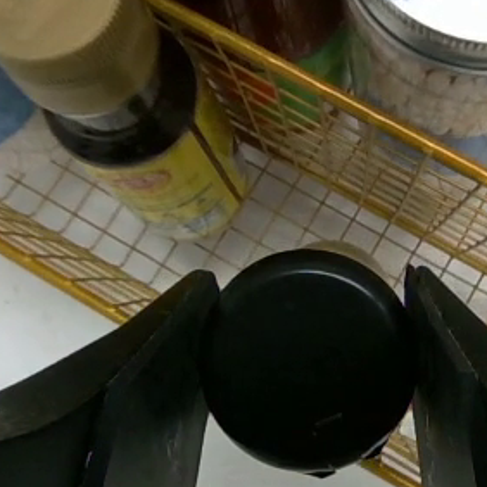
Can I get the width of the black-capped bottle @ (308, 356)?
roughly 3.9 centimeters

